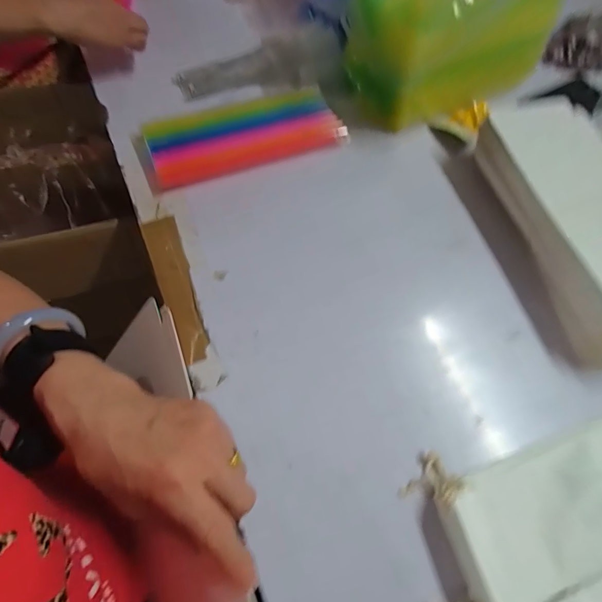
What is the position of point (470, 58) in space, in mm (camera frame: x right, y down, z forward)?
(234, -335, 525)

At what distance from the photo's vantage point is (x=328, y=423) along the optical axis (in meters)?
0.404

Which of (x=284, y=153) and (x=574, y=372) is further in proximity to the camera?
(x=284, y=153)

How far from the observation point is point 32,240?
0.509 m

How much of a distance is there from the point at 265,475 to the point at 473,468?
0.204 meters

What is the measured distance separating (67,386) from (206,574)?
0.152 m

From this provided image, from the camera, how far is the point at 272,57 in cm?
59.8

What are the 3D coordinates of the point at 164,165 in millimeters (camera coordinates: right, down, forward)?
(-179, -178, 500)

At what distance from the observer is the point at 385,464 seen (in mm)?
380

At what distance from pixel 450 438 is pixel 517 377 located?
0.113 m

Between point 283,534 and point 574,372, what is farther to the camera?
point 574,372

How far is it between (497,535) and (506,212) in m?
0.372

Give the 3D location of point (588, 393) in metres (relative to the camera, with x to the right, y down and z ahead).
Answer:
(0.313, 0.100, 0.412)

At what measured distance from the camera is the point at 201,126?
0.520m

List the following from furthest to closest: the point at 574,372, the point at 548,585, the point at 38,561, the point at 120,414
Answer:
the point at 574,372
the point at 548,585
the point at 120,414
the point at 38,561

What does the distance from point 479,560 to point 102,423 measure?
322 mm

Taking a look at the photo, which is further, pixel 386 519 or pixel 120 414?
pixel 386 519

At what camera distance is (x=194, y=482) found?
215mm

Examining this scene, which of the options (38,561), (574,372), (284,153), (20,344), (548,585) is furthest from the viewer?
(284,153)

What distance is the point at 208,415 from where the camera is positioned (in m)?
0.250

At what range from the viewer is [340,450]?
0.392m

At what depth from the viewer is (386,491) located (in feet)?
1.207

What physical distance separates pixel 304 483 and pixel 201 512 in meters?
0.192
